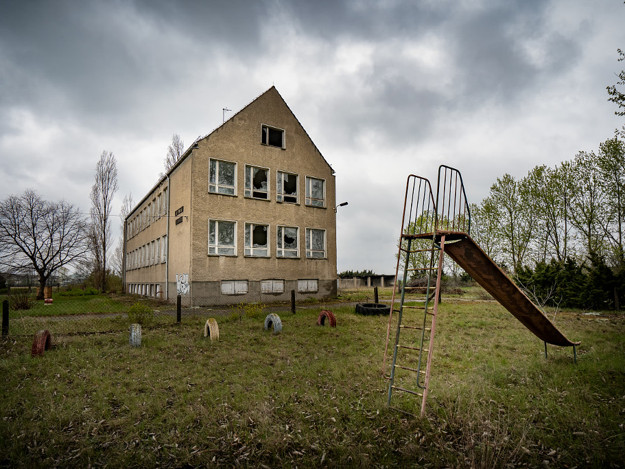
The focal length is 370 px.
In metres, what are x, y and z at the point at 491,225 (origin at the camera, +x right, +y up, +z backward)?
(15.86, 0.80, -32.64)

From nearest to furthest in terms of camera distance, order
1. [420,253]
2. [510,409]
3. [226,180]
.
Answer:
[510,409] < [226,180] < [420,253]

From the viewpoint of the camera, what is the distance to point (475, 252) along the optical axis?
6.41 meters

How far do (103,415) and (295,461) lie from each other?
3.46 metres

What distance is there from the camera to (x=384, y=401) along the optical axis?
247 inches

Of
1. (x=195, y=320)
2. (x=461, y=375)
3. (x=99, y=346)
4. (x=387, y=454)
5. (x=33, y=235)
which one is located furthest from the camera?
(x=33, y=235)

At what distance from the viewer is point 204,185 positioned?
2059cm

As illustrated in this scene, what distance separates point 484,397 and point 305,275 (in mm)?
17830

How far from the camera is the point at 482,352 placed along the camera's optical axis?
9784mm

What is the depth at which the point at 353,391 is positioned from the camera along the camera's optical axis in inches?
268

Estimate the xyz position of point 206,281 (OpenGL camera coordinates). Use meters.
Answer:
(-5.83, -2.57, -20.15)

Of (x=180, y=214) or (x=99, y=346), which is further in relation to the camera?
(x=180, y=214)

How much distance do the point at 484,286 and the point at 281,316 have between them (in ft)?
33.1

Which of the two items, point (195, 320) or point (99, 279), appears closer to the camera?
point (195, 320)

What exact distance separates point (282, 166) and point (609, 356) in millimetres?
18853

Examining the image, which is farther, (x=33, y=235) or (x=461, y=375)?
(x=33, y=235)

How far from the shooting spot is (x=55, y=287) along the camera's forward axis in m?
40.2

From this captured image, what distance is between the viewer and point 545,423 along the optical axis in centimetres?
546

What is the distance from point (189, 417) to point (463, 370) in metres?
5.75

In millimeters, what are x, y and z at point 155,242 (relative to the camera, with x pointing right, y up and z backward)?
(-12091, -624, -28065)

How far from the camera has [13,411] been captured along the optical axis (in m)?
6.02

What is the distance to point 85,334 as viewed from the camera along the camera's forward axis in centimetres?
1183

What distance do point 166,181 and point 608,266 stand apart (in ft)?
91.2
